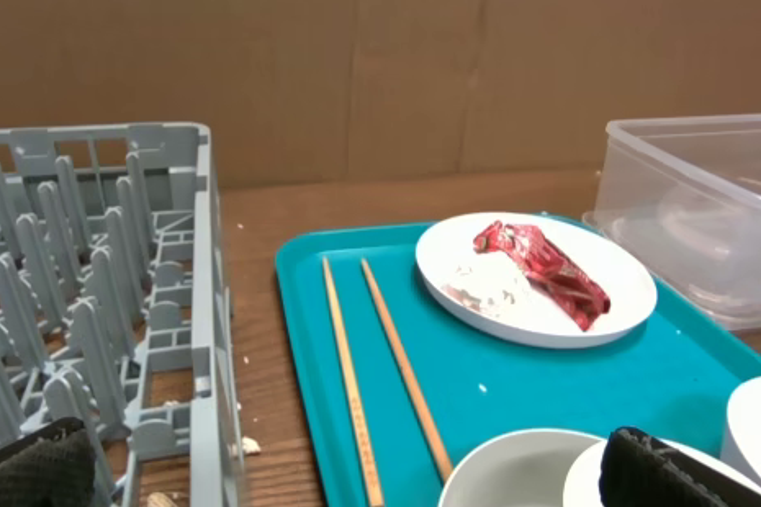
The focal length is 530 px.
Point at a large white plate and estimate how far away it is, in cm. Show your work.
Pixel: (550, 331)
Opposite edges: (416, 257), (655, 304)
Size in the image = √((655 - 416)² + (304 - 257)²) = 244 px
Real size ≈ 18.3 cm
Distance = focal length × real size / size in the image = 530 × 18.3 / 244 = 39.8 cm
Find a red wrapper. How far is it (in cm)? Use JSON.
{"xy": [550, 269], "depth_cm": 43.4}
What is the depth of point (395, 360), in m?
0.36
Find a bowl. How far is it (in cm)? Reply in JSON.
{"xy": [503, 489], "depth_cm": 24.6}
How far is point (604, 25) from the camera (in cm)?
61.2
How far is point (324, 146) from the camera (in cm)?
60.7
